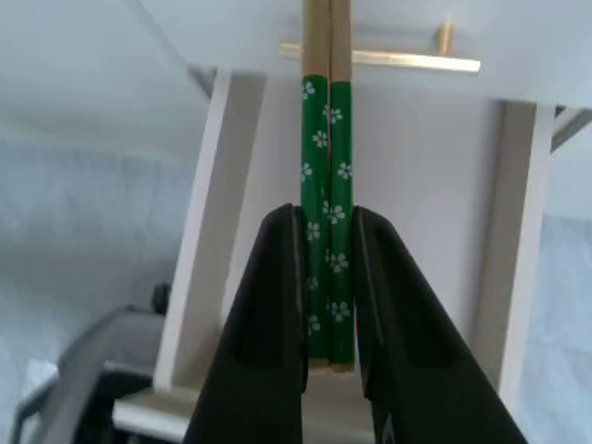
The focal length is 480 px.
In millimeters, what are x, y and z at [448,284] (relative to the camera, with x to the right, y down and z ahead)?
(198, 82, 615)

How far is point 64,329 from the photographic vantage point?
3.437 ft

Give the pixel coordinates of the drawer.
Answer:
[202, 223]

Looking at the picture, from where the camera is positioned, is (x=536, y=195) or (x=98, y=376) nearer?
(x=536, y=195)

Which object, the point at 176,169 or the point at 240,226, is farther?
the point at 176,169

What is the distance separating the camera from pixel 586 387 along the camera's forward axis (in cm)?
87.7

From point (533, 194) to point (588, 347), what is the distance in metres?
0.54

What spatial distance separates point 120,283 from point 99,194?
0.21 metres

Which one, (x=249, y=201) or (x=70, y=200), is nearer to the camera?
(x=249, y=201)

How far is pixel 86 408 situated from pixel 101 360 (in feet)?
0.26

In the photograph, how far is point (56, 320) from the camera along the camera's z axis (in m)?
1.05

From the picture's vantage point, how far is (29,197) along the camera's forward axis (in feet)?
3.63

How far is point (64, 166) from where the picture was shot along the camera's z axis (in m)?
1.10

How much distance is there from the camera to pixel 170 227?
40.65 inches

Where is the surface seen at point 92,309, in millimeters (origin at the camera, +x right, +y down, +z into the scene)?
(-454, 195, 1042)

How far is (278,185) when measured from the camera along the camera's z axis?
0.66 m

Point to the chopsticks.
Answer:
(316,147)

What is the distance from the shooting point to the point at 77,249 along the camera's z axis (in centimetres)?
106.8

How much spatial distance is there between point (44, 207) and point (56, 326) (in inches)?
10.95
